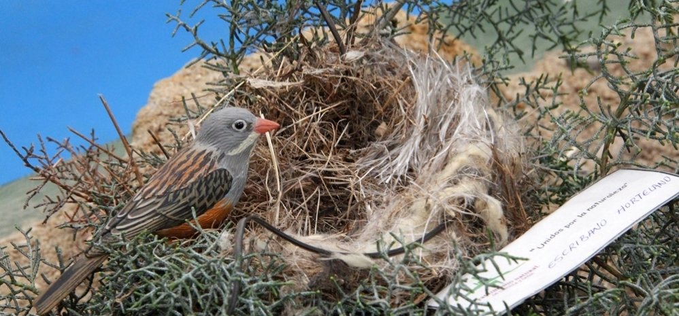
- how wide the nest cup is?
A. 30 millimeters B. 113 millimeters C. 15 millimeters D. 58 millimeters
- B.
